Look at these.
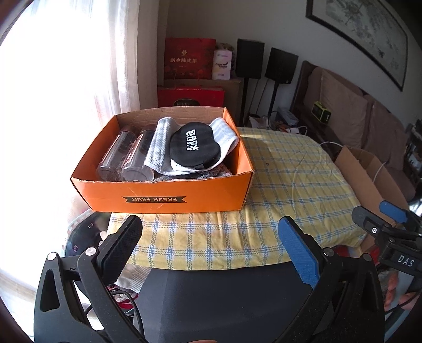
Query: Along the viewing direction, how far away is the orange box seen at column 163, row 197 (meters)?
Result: It's about 0.229 m away.
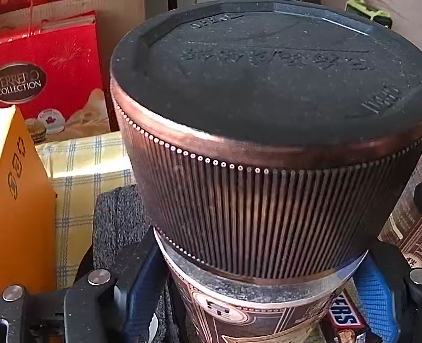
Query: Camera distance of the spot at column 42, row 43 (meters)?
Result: Somewhere near 0.435 m.
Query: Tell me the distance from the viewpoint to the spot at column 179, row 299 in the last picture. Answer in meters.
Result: Roughly 0.185 m from the viewpoint.
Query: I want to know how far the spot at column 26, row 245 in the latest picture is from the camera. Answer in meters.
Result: 0.166 m.
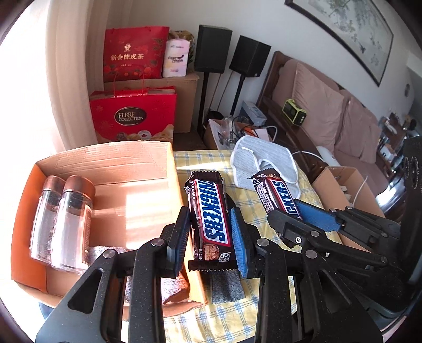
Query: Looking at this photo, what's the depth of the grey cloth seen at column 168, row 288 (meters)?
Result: Looks like 0.150 m.
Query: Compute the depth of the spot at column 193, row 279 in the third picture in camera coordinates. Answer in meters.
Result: 0.143 m from the camera.
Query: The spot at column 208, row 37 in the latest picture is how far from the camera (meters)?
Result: About 0.508 m.
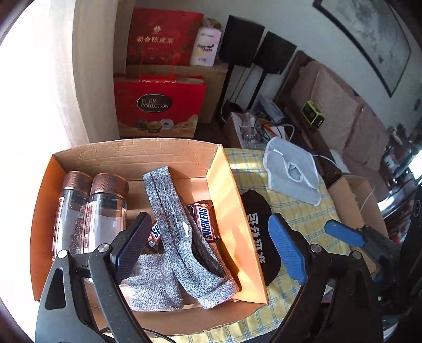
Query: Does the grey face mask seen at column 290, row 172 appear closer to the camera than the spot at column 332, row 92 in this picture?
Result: Yes
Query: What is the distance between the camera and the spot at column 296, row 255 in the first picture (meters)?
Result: Maybe 0.074 m.
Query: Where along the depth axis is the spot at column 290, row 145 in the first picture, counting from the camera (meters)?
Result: That's 0.472 m.
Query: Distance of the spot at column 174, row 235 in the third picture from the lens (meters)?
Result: The camera is 0.084 m from the spot at column 174, row 235 in the third picture.
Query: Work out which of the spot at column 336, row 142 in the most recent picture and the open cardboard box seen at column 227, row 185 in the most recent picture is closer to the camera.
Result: The open cardboard box seen at column 227, row 185 in the most recent picture, by the look of it.
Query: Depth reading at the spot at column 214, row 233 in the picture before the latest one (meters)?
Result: Approximately 0.106 m.
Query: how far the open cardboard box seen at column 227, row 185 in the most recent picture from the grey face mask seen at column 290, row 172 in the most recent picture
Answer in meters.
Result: About 0.262 m apart.
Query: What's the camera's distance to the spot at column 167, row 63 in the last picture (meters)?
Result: Maybe 0.452 m.
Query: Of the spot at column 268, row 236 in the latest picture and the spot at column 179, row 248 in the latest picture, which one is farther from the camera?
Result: It would be the spot at column 268, row 236 in the latest picture.
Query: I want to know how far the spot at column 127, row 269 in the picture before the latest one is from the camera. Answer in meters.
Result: I'd estimate 0.064 m.
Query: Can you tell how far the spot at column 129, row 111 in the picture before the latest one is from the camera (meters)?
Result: 0.486 m or so.
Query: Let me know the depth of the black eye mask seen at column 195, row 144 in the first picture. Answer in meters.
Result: That's 0.309 m.
